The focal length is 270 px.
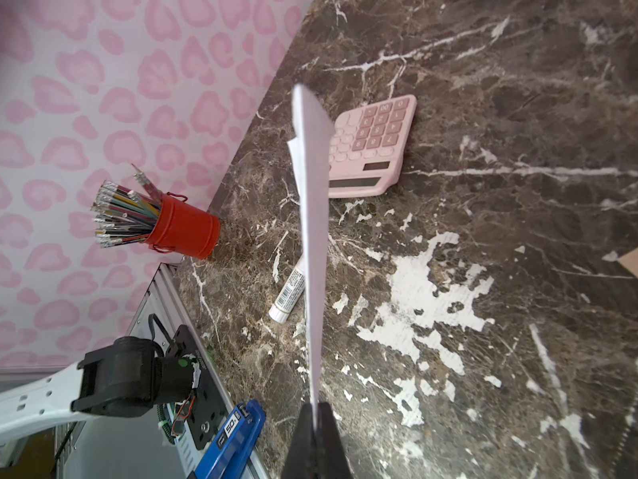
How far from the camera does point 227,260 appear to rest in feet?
1.61

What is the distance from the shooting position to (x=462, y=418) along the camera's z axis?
221 mm

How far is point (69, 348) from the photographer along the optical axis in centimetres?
59.5

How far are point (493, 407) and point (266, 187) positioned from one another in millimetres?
412

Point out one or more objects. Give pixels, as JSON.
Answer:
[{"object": "letter", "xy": [313, 206]}]

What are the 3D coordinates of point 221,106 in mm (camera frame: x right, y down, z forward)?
(-224, -286, 615)

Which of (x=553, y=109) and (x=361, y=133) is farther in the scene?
(x=361, y=133)

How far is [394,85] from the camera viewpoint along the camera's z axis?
0.37m

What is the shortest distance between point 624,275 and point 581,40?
0.667ft

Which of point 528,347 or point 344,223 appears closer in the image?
point 528,347

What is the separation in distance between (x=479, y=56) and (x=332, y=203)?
0.750ft

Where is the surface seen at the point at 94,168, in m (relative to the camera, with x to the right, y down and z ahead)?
(-0.437, -0.129, 0.513)

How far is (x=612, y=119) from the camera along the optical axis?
22.0 centimetres

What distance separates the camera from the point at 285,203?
0.43 meters

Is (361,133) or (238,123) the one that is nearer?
(361,133)

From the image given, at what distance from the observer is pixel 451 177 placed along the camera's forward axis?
284 mm

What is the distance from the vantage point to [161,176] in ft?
1.93

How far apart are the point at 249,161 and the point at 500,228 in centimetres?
45.1
